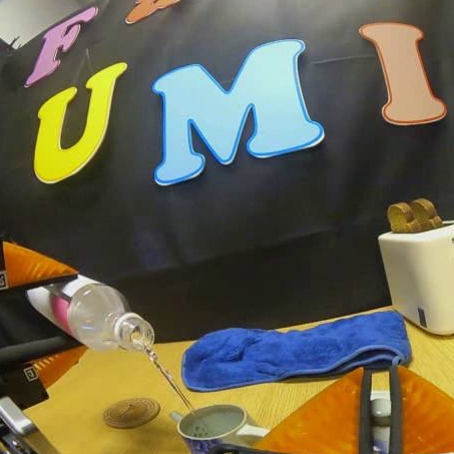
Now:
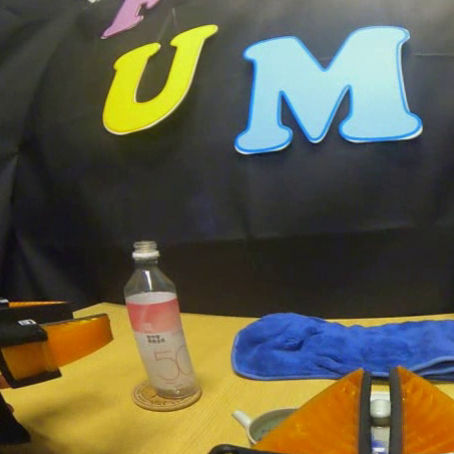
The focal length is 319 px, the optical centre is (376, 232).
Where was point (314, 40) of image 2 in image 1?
[216, 64]
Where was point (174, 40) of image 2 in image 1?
[89, 82]
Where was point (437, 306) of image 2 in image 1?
[371, 301]
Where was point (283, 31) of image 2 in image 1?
[187, 60]
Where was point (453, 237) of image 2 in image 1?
[372, 232]
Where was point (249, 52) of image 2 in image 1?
[157, 85]
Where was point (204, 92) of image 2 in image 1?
[122, 130]
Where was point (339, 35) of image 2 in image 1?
[239, 56]
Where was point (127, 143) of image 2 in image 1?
[59, 191]
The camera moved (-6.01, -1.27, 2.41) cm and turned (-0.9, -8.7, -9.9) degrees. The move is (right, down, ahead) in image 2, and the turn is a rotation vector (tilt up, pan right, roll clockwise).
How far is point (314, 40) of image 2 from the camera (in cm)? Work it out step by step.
Match in image 1: (216, 64)
Lens distortion: too large to triangulate
Depth ≈ 59.1 cm
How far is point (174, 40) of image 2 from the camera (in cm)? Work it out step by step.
Match in image 1: (89, 82)
Lens distortion: too large to triangulate
Depth ≈ 53.3 cm
